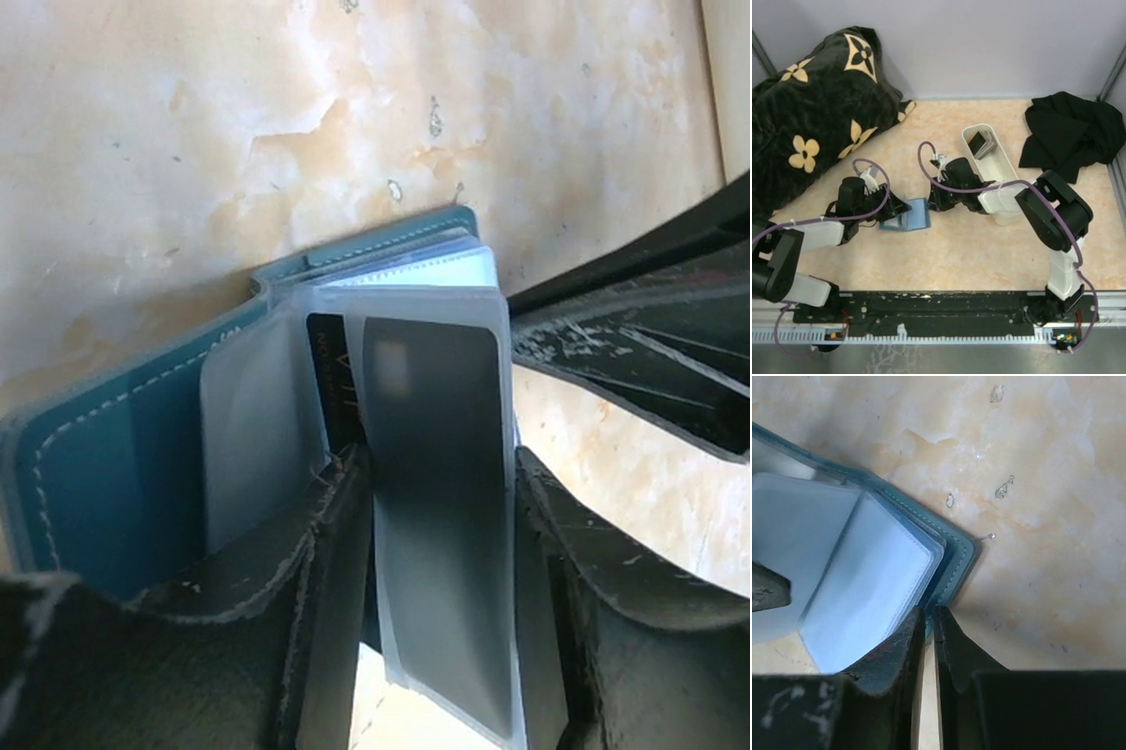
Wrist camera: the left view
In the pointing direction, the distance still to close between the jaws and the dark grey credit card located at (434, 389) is 0.8 centimetres.
